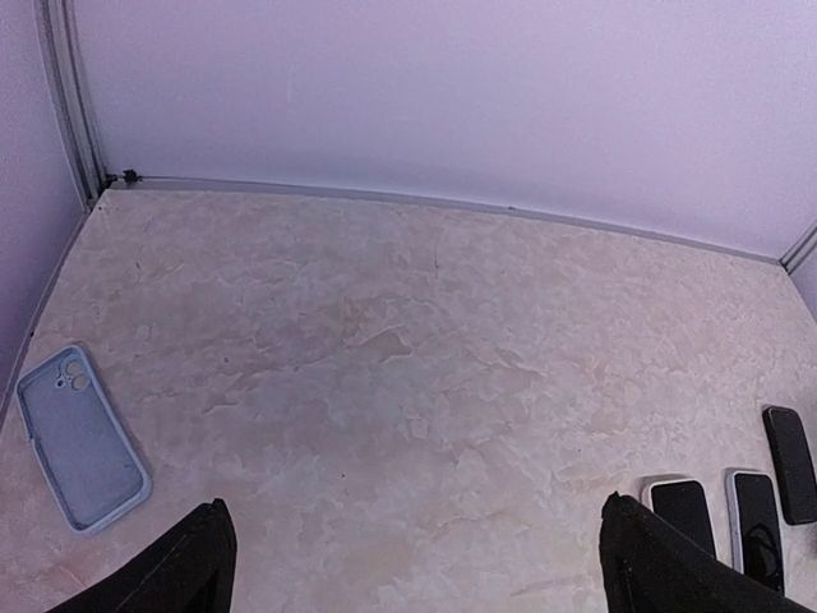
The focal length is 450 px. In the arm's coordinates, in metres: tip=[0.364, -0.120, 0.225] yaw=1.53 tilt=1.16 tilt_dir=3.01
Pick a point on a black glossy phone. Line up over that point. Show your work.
Black glossy phone: pixel (677, 501)
Where the gripper would land: (348, 588)
Gap right in the image ≈ 0.280 m
Gap up in the image ≈ 0.051 m
Image right, in the arm's axes = (cos(yaw), sin(yaw)) = (cos(1.53), sin(1.53)) = (0.041, 0.999)
Image up, in the arm's axes = (-sin(yaw), cos(yaw)) = (-0.999, 0.041)
Move = gap right × image right + gap up × image up = 0.280 × (0.041, 0.999) + 0.051 × (-0.999, 0.041) = (-0.039, 0.282) m
Target = tip + move = (0.364, -0.120) + (-0.039, 0.282) = (0.325, 0.162) m
Distance to move = √((-0.039)² + 0.282²) = 0.285 m
Lined up already (within 0.02 m)? 0.285 ≥ 0.02, so no
